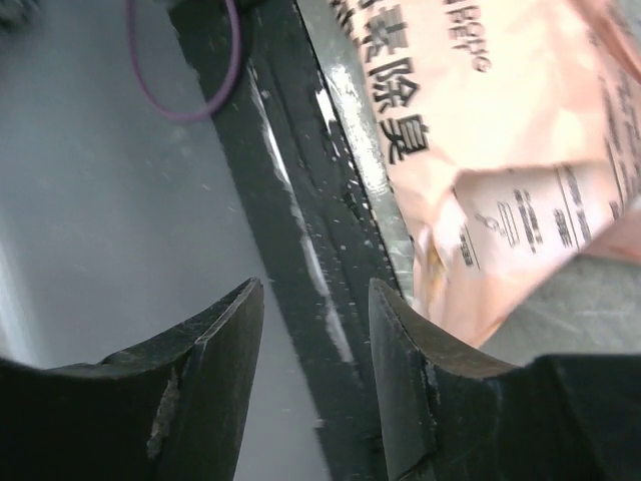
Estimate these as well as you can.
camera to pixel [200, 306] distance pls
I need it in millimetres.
roughly 412 mm

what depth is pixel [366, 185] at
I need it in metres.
roughly 0.343 m

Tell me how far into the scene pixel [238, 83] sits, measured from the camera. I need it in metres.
roughly 0.375 m

